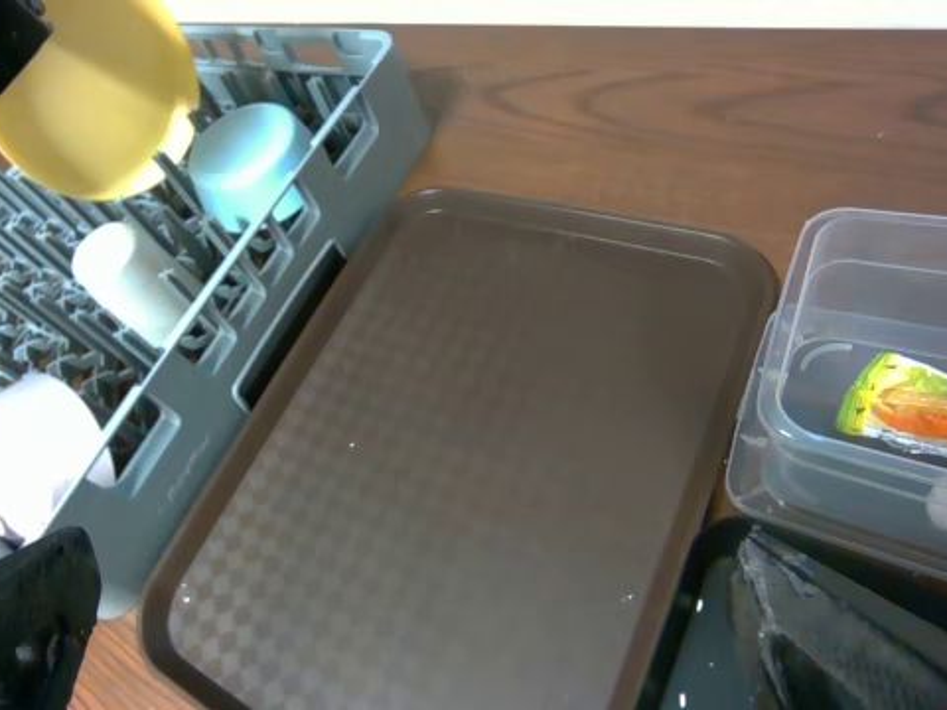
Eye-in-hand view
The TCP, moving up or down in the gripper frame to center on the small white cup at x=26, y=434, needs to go 5.5 inches down.
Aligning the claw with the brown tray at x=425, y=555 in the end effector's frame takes 0.4 inches to the right and 8.0 inches down.
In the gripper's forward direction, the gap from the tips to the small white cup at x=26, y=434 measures 10.5 inches.
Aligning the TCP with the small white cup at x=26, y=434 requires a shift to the left.
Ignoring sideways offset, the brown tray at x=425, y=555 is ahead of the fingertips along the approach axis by 9.1 inches.
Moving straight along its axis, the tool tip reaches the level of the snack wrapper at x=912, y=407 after 8.4 inches.
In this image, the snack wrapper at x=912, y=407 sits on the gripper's right.
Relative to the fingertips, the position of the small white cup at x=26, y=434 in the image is higher.
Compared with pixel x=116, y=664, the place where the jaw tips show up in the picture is higher.
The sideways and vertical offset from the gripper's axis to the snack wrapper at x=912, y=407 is 10.2 inches to the right and 3.5 inches down.
